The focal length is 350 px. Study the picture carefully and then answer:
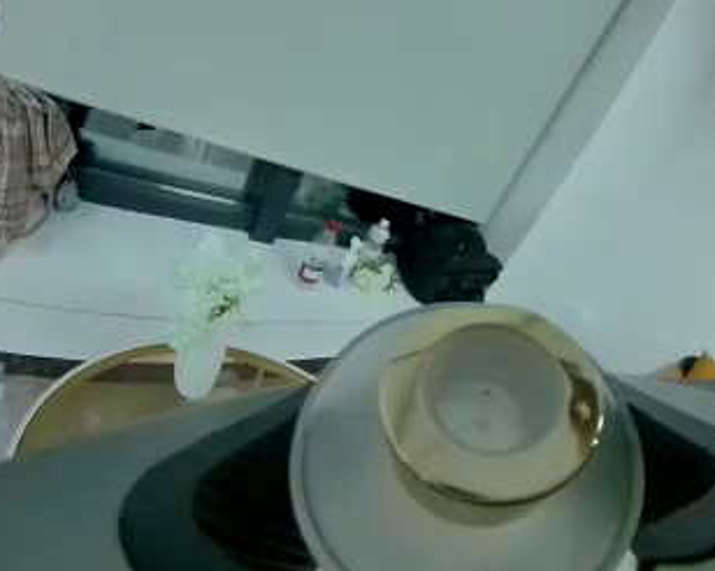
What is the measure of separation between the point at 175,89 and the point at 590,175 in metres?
1.57

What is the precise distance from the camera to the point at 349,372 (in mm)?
103

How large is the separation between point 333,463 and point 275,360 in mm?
698

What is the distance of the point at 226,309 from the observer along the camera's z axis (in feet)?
1.55

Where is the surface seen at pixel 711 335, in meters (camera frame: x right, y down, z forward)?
(1.979, 0.410, 1.390)

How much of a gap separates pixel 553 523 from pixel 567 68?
1554mm

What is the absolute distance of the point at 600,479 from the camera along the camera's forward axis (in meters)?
0.07

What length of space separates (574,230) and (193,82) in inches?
67.28

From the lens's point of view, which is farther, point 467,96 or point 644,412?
point 467,96

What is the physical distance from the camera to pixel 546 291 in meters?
1.86

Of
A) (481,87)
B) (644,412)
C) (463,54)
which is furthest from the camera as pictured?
(481,87)

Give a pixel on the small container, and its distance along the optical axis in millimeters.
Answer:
[472,439], 79 millimeters

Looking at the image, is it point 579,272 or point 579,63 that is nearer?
point 579,63

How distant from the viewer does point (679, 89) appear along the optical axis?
1135 millimetres

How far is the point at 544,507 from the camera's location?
0.08m

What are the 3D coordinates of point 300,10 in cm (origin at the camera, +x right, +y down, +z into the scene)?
(-17.4, -62.7, 69.3)

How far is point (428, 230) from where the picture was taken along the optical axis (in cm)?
139.1

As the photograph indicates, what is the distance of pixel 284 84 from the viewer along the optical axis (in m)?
0.82
